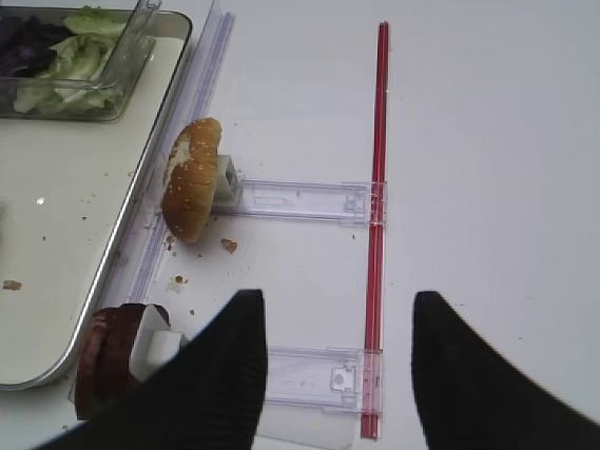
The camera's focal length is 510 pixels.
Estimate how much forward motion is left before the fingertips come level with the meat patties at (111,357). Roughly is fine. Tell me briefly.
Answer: Around 13 cm to go.
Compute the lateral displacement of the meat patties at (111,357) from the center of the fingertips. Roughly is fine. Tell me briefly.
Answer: Close to 12 cm left.
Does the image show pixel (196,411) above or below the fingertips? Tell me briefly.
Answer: In the image, pixel (196,411) is below the fingertips.
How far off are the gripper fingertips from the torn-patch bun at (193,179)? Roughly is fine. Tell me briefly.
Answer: I'd put it at 24 cm.
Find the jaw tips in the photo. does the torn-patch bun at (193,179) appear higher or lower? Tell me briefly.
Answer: In the photo, the torn-patch bun at (193,179) appears higher than the jaw tips.
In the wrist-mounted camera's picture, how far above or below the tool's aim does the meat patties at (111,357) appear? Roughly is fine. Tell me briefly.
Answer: 11 cm down in the wrist view.
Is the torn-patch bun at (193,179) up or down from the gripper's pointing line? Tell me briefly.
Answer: It's down in the gripper's frame.
